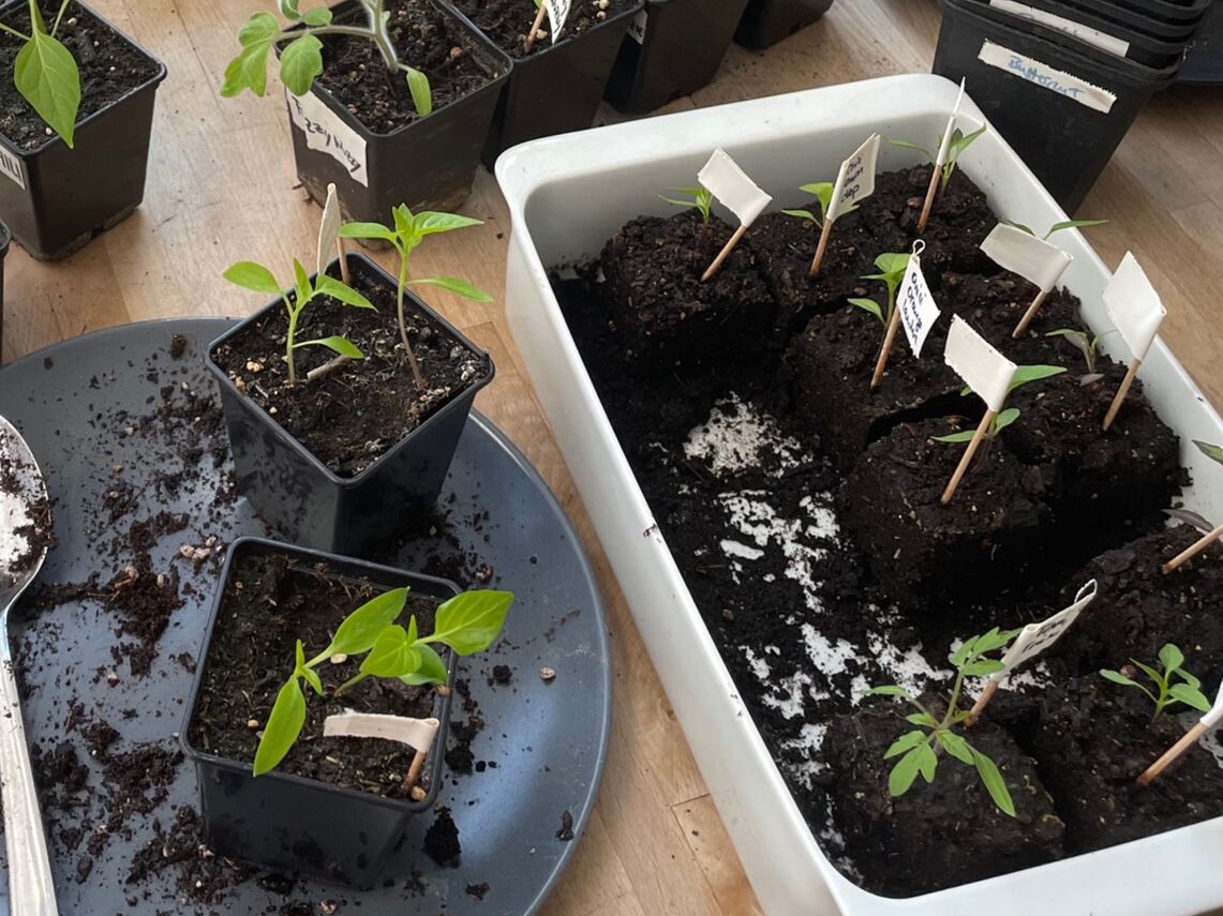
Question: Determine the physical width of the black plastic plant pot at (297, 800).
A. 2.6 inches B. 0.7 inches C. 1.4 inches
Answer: A

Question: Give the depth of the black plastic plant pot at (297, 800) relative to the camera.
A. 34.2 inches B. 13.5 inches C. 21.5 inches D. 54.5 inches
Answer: C

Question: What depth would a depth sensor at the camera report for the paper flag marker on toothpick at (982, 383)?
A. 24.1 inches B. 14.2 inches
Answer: A

